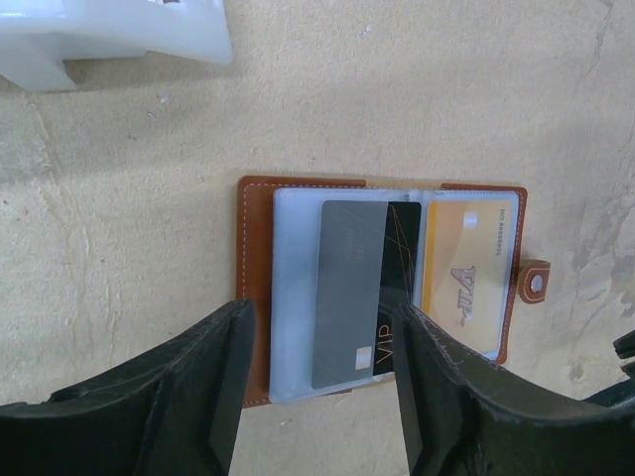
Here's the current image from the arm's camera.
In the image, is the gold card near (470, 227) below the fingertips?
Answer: no
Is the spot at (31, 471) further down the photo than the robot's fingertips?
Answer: yes
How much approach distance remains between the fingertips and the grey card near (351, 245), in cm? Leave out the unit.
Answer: 4.3
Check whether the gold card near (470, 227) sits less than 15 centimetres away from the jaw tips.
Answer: yes
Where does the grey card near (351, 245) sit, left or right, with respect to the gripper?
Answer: right
